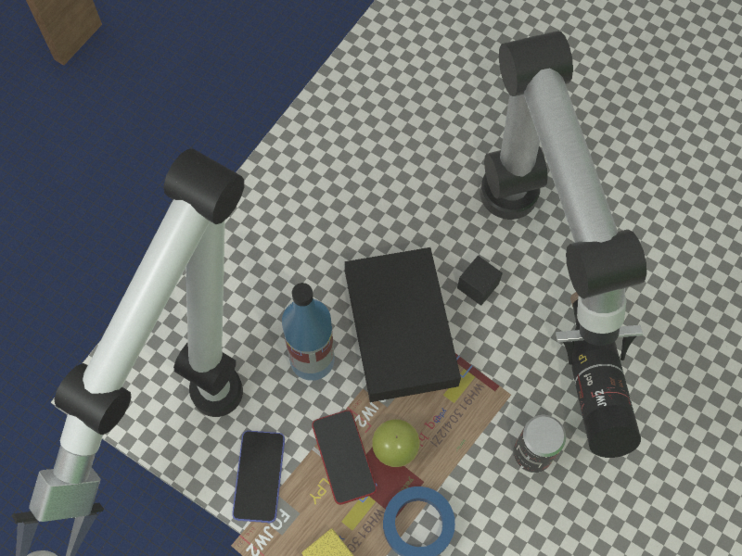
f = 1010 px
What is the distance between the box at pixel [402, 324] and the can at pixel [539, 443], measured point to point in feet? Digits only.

1.0

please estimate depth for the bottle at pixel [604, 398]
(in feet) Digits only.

4.9

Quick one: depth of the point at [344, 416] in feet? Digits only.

5.5

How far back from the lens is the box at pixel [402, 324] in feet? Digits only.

5.6

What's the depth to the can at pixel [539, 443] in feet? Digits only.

5.1

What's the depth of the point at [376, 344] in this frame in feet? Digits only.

5.5

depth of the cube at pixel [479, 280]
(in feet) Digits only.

5.7

